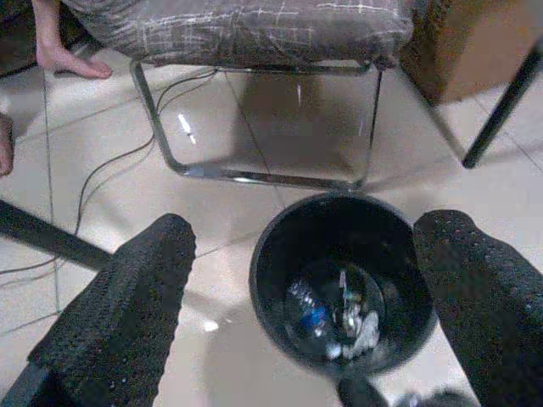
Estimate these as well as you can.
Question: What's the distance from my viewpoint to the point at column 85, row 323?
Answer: Looks like 2.4 inches.

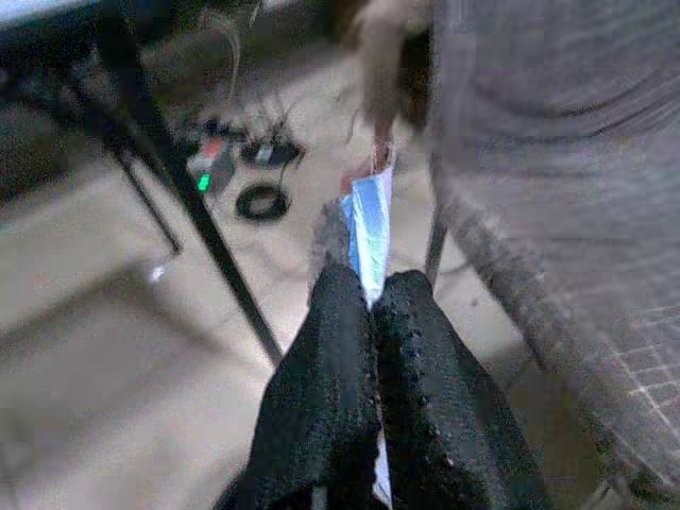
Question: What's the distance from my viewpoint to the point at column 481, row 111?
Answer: Looks like 21.2 inches.

